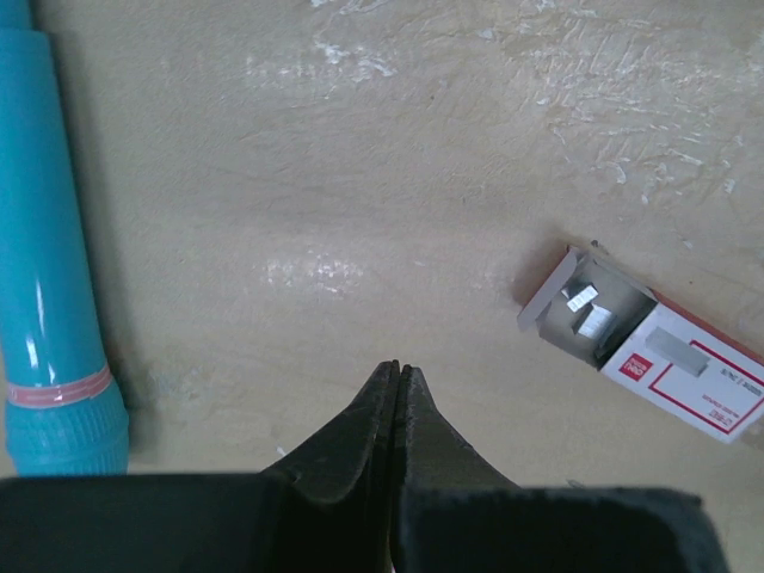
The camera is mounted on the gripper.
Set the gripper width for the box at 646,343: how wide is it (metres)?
Maybe 0.038 metres.
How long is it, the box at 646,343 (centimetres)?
I make the box at 646,343 about 10.5 centimetres.
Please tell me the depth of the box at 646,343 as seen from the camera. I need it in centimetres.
The box at 646,343 sits about 19.9 centimetres away.
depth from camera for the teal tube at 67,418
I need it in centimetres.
The teal tube at 67,418 sits about 20.9 centimetres away.
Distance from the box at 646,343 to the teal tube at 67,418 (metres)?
Roughly 0.236 metres in a straight line.
